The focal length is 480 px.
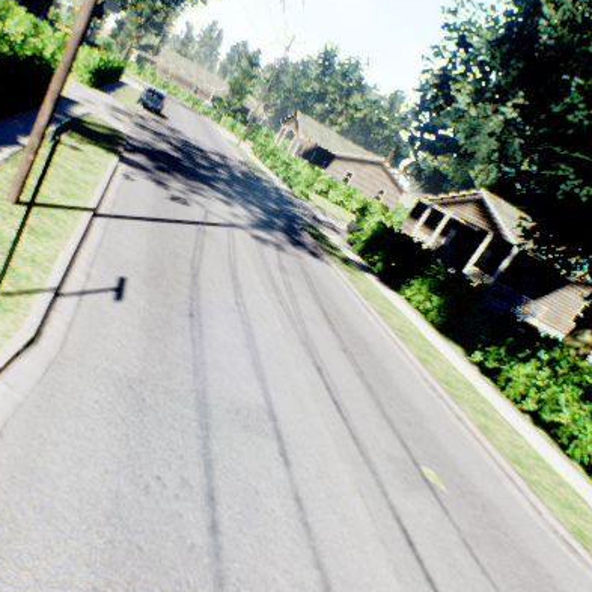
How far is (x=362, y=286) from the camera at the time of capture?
18.1 meters

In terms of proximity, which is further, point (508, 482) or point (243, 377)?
point (508, 482)

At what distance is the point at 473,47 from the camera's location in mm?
14893

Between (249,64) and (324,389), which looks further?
(249,64)

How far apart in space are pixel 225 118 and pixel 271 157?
1113 inches

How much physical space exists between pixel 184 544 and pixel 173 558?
18cm

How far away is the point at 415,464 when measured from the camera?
809 centimetres

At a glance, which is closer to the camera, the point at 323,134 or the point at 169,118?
the point at 169,118

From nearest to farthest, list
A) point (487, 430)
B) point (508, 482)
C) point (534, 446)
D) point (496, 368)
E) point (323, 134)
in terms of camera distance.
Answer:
point (508, 482)
point (487, 430)
point (534, 446)
point (496, 368)
point (323, 134)

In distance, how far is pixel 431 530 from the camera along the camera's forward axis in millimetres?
6673

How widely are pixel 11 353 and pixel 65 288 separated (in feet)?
6.93

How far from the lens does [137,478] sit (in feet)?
14.9

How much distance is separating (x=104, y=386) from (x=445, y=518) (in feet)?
16.4

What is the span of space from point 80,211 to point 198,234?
13.0 feet

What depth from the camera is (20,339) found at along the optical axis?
5110 millimetres

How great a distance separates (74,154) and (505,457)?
1302cm

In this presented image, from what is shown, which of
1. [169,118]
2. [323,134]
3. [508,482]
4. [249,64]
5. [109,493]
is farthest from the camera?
[249,64]

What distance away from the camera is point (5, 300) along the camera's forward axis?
5546 mm

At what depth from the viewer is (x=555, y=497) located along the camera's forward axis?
989 cm

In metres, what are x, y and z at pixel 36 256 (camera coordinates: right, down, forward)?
(-3.92, -0.60, 6.87)

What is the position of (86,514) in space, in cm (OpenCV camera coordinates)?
(-174, 179, 392)

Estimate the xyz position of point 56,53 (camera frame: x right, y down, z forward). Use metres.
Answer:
(-9.31, -9.43, 17.24)

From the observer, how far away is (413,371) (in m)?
12.6
